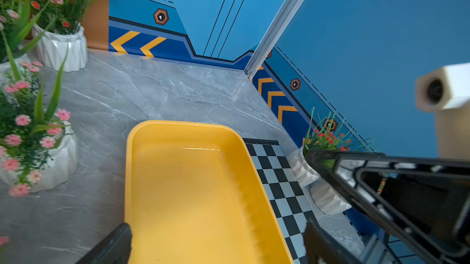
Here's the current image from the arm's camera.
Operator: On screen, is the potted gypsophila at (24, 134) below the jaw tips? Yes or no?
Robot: no
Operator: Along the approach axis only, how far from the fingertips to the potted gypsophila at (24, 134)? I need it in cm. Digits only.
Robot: 9.4
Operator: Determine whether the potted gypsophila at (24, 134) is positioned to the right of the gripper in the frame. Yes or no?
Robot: no
